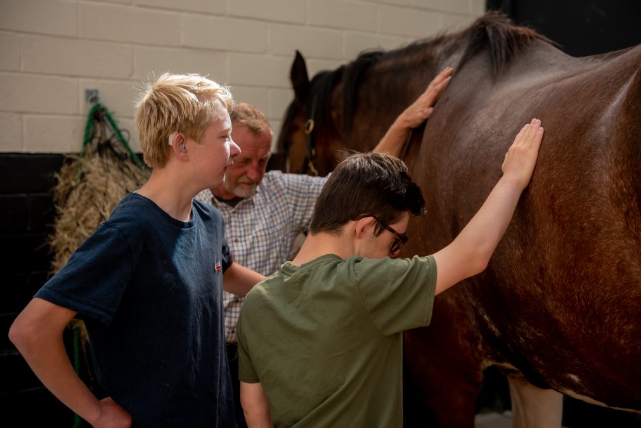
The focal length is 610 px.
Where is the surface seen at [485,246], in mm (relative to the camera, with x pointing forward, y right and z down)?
(1301, 352, 70)

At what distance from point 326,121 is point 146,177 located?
0.93 metres

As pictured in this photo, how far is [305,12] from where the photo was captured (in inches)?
136

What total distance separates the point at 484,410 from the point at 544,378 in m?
2.03

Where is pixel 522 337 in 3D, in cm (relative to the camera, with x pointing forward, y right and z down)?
(180, 59, 36)

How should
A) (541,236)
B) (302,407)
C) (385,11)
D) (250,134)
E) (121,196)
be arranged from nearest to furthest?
(302,407), (541,236), (250,134), (121,196), (385,11)

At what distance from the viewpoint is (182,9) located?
3.15 metres

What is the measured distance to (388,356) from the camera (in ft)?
4.37

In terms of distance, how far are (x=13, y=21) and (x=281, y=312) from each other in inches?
88.8

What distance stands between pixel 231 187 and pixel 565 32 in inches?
95.2

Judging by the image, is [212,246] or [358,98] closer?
[212,246]

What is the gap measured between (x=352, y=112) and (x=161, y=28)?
3.55ft

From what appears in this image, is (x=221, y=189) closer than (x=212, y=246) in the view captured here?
No

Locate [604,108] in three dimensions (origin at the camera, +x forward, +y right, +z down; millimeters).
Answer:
(1428, 665, -248)

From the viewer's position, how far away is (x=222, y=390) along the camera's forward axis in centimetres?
168

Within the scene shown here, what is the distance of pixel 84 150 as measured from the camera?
2.94 metres

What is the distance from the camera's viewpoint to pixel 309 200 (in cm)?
248

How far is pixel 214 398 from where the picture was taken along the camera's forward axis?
1.60m

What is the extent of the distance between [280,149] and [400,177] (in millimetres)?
1871

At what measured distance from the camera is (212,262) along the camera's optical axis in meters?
1.65

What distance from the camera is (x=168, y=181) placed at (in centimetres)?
154

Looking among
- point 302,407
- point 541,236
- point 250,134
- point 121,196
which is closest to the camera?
point 302,407

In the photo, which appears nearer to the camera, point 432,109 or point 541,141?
point 541,141
